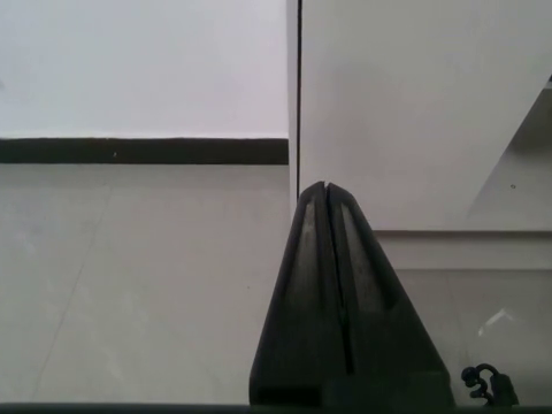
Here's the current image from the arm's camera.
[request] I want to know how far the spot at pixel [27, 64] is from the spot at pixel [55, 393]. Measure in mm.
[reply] I get 548mm.
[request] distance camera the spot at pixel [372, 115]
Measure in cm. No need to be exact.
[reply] Close to 39cm.
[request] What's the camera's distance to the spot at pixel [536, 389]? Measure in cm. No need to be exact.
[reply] Roughly 54cm from the viewpoint.
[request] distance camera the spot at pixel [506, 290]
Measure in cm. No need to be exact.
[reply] Approximately 64cm.
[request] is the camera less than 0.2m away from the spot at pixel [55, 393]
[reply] No.
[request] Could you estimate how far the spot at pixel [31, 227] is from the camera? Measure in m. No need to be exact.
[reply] Around 0.74m.
